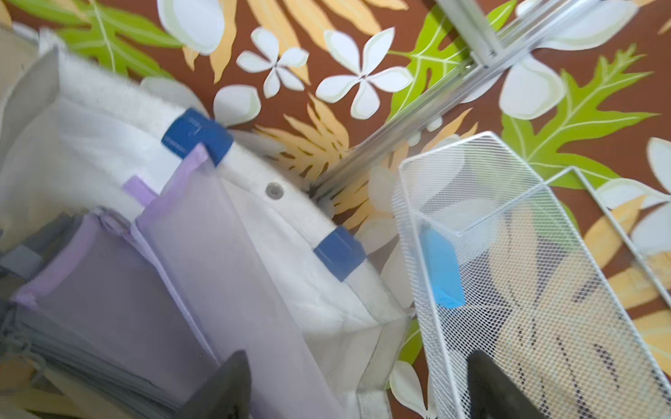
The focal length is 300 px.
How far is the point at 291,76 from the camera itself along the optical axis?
44.3 centimetres

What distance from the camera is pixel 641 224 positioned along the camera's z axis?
234mm

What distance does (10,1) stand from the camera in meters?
0.369

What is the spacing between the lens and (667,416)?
0.194 meters

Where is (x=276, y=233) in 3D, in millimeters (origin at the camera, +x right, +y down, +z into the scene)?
(-50, 19, 273)

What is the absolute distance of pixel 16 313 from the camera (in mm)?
180

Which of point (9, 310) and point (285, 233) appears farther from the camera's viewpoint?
point (285, 233)

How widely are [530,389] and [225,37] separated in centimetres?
49.8

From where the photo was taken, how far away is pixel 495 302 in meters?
0.311

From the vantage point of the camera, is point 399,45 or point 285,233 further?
point 399,45

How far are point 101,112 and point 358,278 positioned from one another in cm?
21.5

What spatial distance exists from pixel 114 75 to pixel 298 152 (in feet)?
1.305

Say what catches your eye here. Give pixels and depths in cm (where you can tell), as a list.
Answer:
- canvas bag (83, 132): 20.4 cm
- white mesh basket (536, 300)

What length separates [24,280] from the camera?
0.642 ft

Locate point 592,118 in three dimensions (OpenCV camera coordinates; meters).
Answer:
(0.268, -0.088, 0.290)

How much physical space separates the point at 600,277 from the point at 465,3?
0.988 ft

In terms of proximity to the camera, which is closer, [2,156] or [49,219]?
[2,156]

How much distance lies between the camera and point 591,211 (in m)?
0.266
